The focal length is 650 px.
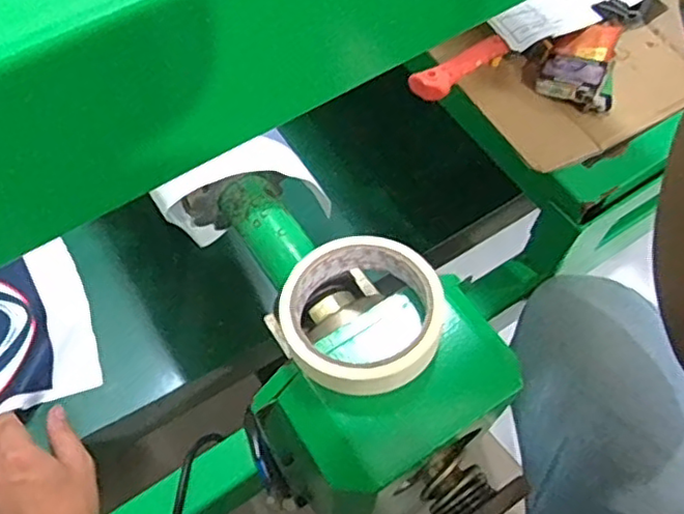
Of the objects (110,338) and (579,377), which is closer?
(579,377)

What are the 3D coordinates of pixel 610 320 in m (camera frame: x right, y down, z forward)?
(0.230, 0.054, 0.553)

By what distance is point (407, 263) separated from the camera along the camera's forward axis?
1.264 feet

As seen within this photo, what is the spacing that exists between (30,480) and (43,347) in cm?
13.7

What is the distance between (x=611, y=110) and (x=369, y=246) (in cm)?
31.0

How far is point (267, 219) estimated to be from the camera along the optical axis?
0.47m

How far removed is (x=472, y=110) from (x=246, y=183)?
217mm

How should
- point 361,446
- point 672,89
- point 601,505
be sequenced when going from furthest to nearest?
point 672,89
point 601,505
point 361,446

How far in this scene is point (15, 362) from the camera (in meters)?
0.59

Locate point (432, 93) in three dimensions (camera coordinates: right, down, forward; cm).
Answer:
(7.2, -12.9, 51.2)

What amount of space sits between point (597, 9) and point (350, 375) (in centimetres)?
44.9

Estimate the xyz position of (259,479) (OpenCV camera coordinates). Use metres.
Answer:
(-0.069, 0.187, 0.544)

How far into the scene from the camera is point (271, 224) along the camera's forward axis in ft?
1.55

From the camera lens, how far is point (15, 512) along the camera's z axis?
48.0cm

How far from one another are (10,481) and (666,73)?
648 mm

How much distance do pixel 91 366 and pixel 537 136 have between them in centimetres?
45.5

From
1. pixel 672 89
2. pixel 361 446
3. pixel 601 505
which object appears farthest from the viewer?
pixel 672 89

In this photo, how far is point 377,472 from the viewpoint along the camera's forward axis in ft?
1.13

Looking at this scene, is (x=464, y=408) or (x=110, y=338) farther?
(x=110, y=338)

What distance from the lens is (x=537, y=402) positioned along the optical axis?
1.835ft

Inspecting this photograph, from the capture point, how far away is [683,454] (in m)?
0.51

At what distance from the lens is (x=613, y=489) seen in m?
0.52
